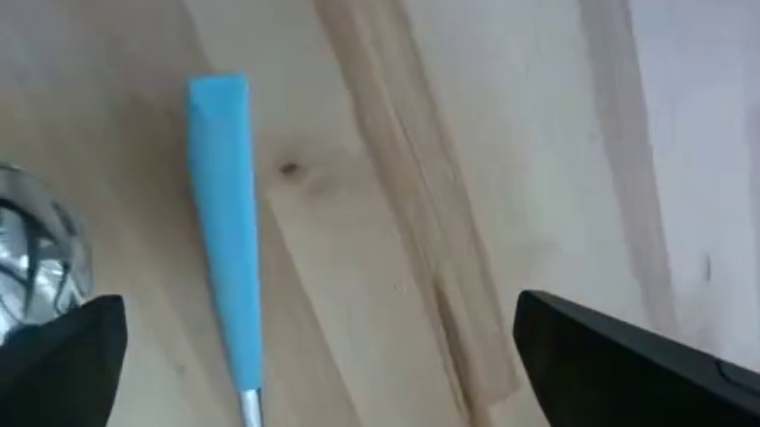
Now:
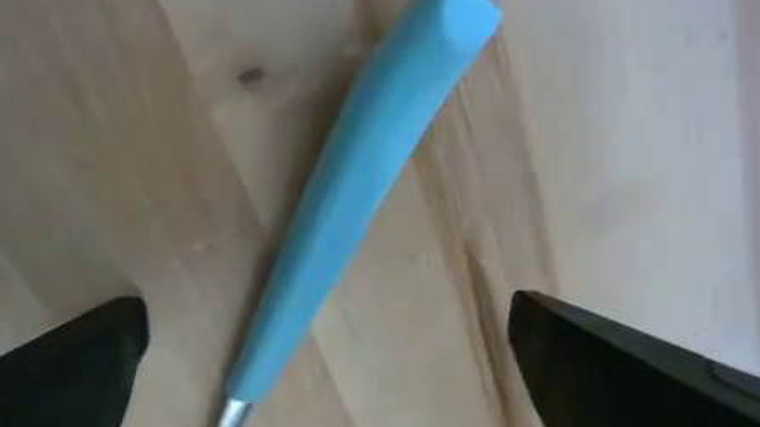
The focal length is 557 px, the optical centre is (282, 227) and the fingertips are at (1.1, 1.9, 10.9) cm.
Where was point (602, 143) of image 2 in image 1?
[522, 211]
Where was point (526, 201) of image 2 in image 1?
[474, 252]
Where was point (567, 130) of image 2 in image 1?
[496, 202]
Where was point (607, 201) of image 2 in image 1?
[530, 252]
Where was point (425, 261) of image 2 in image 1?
[404, 290]
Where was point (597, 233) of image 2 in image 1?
[525, 276]
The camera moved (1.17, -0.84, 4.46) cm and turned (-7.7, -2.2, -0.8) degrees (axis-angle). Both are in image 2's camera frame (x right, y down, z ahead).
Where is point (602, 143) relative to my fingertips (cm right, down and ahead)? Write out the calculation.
In image 1: (522, 211)
Lens distortion: small
Corrected for the turn = (522, 211) rotated by (7.7, 2.2, 0.8) degrees = (552, 138)
Disparity in x = 552 − 602 = -50 px
Pixels from centre = 552 − 282 = 270 px
Depth = (focal length × move right − pixels from centre × move ahead) / disparity = (557 × 1.17 − 270 × 4.46) / (-50) = (651.69 − 1204.2) / (-50) = -552.51 / (-50) = 11.1 cm
Right of the camera = (x − centre x) × depth / focal length = (602 − 282) × 11.1 / 557 = 6.4 cm
Down from the camera = (y − centre y) × depth / focal length = (143 − 227) × 11.1 / 557 = -1.7 cm
From the fingertips = (right, down, depth) − fingertips = (6.4, -1.7, 11.1) − (1.1, 1.9, 10.9) = (5.3, -3.6, 0.2) cm
Between the fingers? no
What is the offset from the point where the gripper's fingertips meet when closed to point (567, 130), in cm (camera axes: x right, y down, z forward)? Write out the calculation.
In image 1: (496, 202)
Lens distortion: small
Corrected for the turn = (496, 202) rotated by (7.7, 2.2, 0.8) degrees = (525, 128)
Disparity in x = 525 − 567 = -42 px
Pixels from centre = 525 − 282 = 243 px
Depth = (focal length × move right − pixels from centre × move ahead) / disparity = (557 × 1.17 − 243 × 4.46) / (-42) = (651.69 − 1083.78) / (-42) = -432.09 / (-42) = 10.3 cm
Right of the camera = (x − centre x) × depth / focal length = (567 − 282) × 10.3 / 557 = 5.3 cm
Down from the camera = (y − centre y) × depth / focal length = (130 − 227) × 10.3 / 557 = -1.8 cm
From the fingertips = (right, down, depth) − fingertips = (5.3, -1.8, 10.3) − (1.1, 1.9, 10.9) = (4.2, -3.7, -0.6) cm
Between the fingers? no
